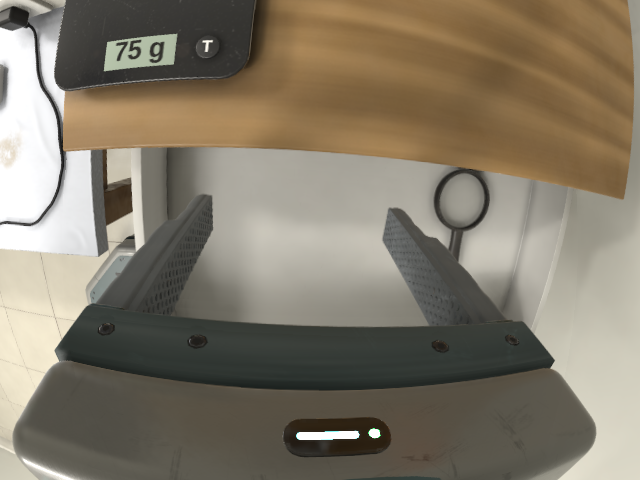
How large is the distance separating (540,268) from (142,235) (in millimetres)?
514

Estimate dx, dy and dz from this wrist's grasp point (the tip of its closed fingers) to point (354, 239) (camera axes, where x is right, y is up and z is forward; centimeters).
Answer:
(5.6, -1.3, 20.9)

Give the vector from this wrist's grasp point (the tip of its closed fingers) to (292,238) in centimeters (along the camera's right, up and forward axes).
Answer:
(-2.2, -1.2, 20.0)

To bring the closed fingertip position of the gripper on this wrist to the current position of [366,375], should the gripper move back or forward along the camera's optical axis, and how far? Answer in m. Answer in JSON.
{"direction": "back", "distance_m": 0.142}

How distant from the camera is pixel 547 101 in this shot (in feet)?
0.809

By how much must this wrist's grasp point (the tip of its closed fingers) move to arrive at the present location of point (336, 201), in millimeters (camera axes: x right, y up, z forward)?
(33, 33, 192)

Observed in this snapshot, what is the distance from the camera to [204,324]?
74 mm

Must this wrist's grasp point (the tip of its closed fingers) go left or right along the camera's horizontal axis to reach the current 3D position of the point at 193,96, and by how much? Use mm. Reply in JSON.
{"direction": "left", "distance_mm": 84}

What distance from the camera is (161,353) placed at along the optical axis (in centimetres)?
6.3

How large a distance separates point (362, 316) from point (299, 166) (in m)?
0.223

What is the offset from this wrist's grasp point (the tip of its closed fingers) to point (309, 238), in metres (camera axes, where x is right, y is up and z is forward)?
(-0.001, -0.012, 0.203)

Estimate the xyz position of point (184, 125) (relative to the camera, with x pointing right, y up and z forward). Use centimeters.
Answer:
(-10.4, 8.8, 22.7)

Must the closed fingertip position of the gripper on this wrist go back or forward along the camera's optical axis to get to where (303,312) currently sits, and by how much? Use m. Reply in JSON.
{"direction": "forward", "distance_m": 0.233}

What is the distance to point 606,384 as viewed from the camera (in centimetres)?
43.8

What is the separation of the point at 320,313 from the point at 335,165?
0.199m

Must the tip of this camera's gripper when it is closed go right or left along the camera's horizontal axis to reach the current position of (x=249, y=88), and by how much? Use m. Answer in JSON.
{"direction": "left", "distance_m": 0.040}

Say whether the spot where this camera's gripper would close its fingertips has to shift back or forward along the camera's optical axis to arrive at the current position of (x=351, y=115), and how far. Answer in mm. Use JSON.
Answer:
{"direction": "forward", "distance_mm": 31}

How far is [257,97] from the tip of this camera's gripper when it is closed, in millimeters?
101

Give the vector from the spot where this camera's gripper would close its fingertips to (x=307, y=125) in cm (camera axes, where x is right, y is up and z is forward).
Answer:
(0.3, 7.2, 3.0)

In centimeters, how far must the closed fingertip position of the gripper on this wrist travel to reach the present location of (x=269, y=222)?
19.8
